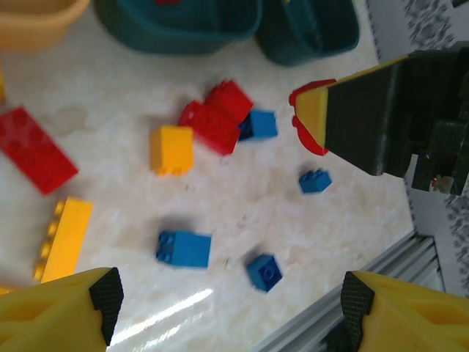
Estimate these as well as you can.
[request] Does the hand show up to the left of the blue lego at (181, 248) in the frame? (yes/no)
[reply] No
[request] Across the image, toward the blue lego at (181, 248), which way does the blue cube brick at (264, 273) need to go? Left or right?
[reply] left
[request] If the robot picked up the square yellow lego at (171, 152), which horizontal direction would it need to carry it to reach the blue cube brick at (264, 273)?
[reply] right
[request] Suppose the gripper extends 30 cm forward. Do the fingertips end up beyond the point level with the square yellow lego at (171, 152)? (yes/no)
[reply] Yes
